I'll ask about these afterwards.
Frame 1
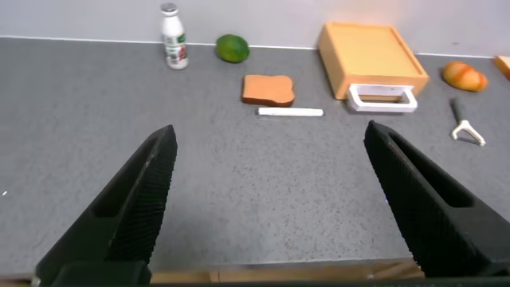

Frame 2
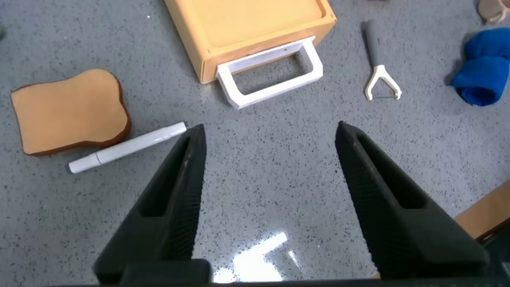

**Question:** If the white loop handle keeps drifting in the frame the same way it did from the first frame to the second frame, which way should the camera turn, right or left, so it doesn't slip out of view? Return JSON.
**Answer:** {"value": "left"}

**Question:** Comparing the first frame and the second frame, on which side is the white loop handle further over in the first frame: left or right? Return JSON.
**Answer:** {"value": "right"}

